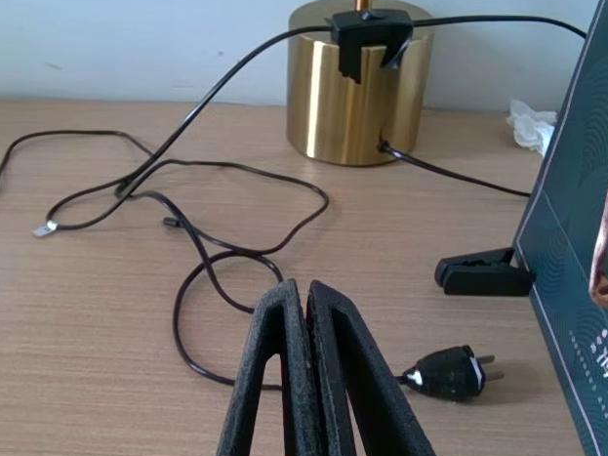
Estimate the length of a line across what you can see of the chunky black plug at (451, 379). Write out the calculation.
Actual span ≈ 3.1 cm
Endpoints: (442, 349), (458, 401)
Span in the image = √((458 - 442)² + (401 - 349)²) = 54 px
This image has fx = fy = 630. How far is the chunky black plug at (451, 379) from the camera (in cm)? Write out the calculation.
Depth = focal length × actual span / span in the image = 630 × 3.1 / 54 = 36.2 cm
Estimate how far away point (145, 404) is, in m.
0.37
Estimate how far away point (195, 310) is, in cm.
42.8
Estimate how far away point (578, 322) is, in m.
0.37
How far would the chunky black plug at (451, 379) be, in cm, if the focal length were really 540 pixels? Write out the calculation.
Depth = focal length × actual span / span in the image = 540 × 3.1 / 54 = 31.0 cm
